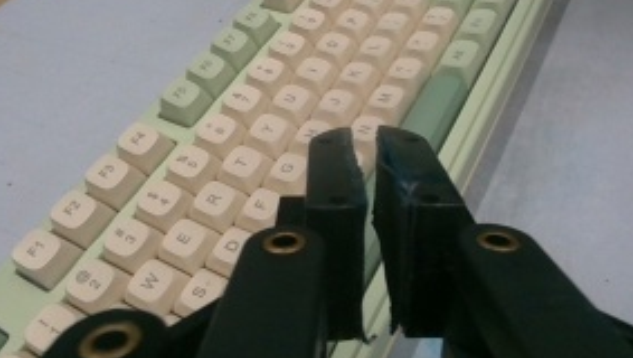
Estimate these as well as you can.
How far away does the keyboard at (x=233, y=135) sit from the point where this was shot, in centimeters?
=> About 20.2 cm
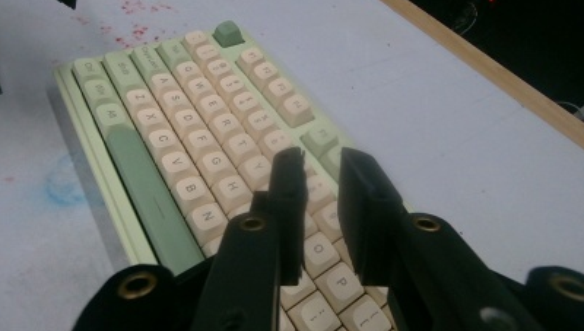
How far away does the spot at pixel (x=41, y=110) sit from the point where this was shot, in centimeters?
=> About 21.3 cm
